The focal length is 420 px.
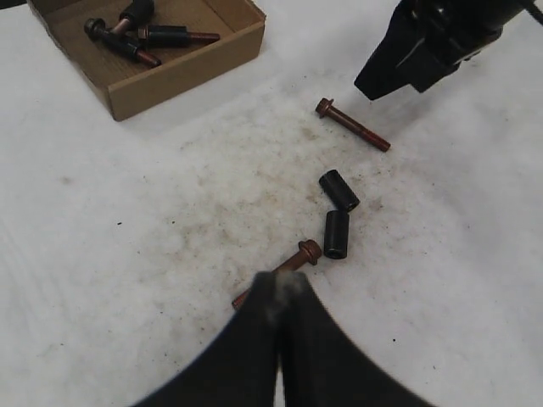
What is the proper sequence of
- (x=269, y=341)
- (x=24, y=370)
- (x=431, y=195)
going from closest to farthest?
(x=269, y=341), (x=24, y=370), (x=431, y=195)

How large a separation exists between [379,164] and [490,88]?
0.17m

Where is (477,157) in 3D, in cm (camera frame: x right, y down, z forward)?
(18.8, -2.6, 38.8)

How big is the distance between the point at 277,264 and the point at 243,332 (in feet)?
0.75

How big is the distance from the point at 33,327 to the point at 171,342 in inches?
3.38

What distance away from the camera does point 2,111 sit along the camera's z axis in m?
0.34

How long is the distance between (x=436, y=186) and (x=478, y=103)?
0.391 ft

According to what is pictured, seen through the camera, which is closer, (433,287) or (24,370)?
(24,370)

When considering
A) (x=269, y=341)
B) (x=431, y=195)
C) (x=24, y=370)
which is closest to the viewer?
(x=269, y=341)

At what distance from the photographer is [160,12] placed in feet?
1.36

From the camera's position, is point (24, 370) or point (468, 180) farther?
point (468, 180)

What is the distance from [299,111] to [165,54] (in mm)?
135

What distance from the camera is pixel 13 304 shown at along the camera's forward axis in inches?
10.63

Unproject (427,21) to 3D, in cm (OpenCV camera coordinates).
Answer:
(9.3, -9.8, 25.4)

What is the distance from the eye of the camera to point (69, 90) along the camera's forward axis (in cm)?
35.7

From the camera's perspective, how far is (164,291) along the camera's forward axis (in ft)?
0.94

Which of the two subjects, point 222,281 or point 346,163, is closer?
point 222,281

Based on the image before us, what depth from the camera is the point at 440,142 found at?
39.0 cm

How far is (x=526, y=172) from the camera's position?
0.39 metres

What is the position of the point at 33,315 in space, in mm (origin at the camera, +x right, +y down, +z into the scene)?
(-152, 83, 269)

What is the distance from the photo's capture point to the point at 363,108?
0.40m

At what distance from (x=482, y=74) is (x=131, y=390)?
432mm

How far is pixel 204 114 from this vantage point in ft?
1.20
